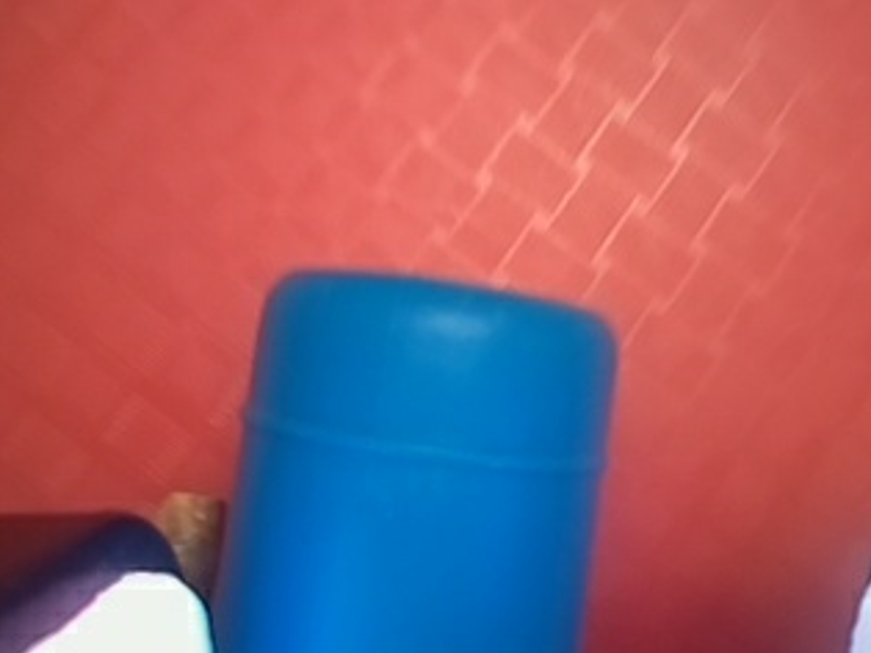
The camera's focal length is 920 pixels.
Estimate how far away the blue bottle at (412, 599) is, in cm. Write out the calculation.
Real size ≈ 3.3 cm
Edge pixels: (224, 575), (580, 622)
Apparent size = √((580 − 224)² + (622 − 575)²) = 359 px
Distance = focal length × real size / apparent size = 920 × 3.3 / 359 = 8.5 cm
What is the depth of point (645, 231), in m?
0.117
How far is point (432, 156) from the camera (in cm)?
11.6
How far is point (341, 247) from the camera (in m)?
0.114
